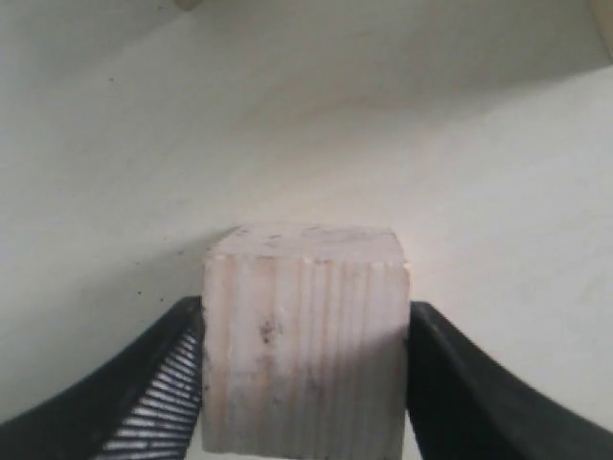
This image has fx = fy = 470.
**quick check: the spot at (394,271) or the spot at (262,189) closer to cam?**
spot at (394,271)

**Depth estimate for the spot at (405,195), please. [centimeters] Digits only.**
15.1

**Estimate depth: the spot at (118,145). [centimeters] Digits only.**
16.0

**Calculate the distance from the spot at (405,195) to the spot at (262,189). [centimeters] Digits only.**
4.7

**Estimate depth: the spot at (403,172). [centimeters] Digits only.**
15.1

